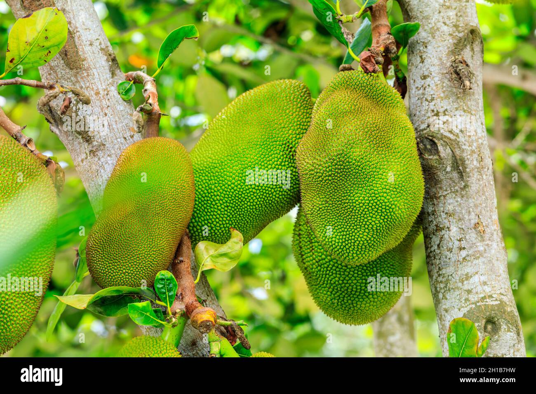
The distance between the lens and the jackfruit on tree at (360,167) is 4.6 ft.
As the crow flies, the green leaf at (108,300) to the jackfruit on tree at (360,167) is 1.6 ft.
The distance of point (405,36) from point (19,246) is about 2.7 ft.
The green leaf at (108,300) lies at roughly 4.4 ft from the camera.
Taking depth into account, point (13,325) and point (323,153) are 2.0 ft apart.
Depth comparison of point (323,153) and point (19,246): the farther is point (323,153).
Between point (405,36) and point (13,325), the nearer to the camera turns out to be point (13,325).
